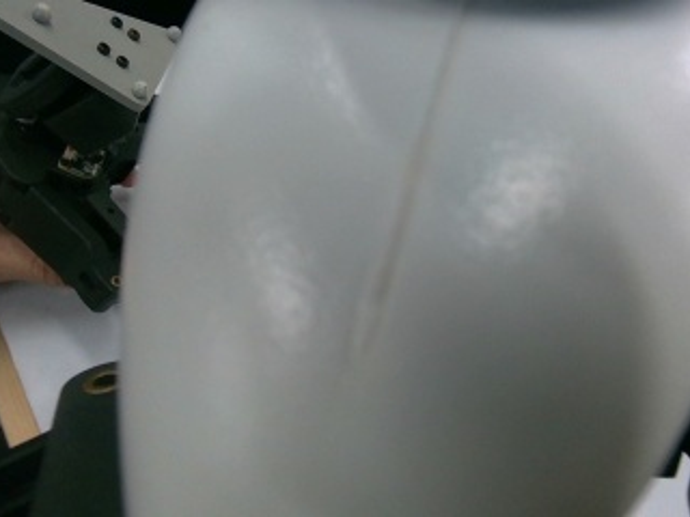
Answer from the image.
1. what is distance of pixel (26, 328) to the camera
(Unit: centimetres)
about 25.2 cm
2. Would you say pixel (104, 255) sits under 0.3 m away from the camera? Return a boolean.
true
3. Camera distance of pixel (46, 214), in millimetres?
about 192 mm
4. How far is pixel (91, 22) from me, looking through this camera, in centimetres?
about 17.2 cm
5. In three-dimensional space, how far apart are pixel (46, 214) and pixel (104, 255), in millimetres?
about 27 mm
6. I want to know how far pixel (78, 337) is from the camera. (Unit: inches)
about 9.8 in
